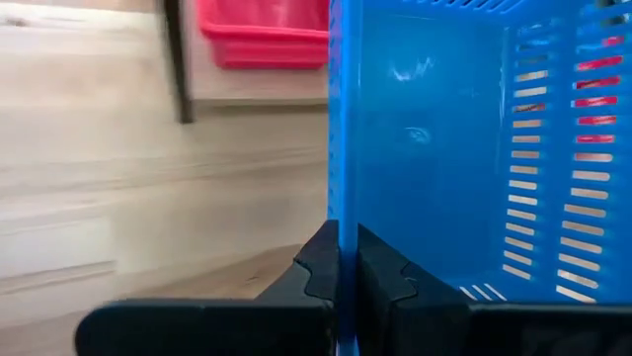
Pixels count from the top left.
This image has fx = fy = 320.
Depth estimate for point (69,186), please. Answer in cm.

23.9 cm

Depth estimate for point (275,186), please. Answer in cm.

29.1 cm

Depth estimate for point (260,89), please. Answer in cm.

25.8 cm

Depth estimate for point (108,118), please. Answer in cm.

25.8 cm

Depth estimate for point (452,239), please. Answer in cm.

18.7 cm

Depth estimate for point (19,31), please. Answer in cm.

25.1 cm

